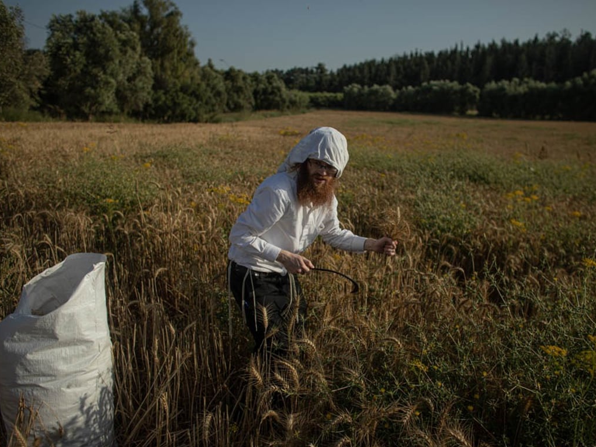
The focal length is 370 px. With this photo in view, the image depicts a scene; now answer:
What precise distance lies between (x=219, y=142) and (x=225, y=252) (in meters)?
13.3

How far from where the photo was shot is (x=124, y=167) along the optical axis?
21.6 feet

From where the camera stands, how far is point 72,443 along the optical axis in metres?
1.82

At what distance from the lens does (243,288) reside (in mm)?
2371

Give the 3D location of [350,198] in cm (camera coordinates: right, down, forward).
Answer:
(87, -41, 615)

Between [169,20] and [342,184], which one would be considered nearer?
[342,184]

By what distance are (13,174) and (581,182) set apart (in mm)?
12737

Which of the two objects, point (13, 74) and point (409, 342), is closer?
point (409, 342)

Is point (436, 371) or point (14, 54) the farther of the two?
point (14, 54)

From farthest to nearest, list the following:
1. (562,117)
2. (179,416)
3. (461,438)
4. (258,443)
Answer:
(562,117) → (179,416) → (258,443) → (461,438)

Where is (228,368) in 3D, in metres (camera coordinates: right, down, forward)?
(-0.47, 0.99, 2.55)

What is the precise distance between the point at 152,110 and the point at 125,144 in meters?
26.6

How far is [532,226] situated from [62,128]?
58.3ft

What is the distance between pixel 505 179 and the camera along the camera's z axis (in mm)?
9197

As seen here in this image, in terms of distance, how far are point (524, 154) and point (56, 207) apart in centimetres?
1849

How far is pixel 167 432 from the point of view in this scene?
1753 mm

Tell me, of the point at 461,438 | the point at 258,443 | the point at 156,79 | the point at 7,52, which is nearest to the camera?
the point at 461,438

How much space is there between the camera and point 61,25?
30.0 meters

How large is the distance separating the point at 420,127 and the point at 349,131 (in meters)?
12.0

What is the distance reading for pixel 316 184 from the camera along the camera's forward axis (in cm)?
227

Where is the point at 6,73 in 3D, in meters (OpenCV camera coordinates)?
(-5.14, -2.65, 6.85)

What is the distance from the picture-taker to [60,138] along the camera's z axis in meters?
11.6

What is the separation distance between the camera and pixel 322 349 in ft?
7.66
